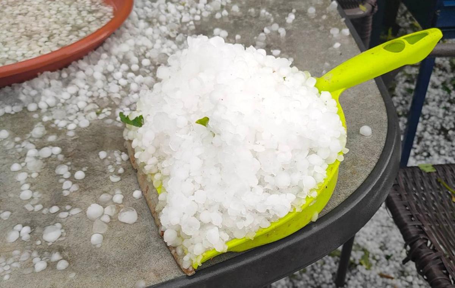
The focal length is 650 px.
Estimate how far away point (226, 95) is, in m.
0.55
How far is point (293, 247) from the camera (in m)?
0.56
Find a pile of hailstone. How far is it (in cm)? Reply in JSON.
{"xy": [232, 143], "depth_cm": 53.1}
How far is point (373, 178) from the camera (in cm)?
61.4
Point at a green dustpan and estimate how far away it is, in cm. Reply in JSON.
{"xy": [336, 86], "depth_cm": 61.2}
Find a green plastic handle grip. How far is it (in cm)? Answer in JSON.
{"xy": [380, 60], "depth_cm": 60.0}
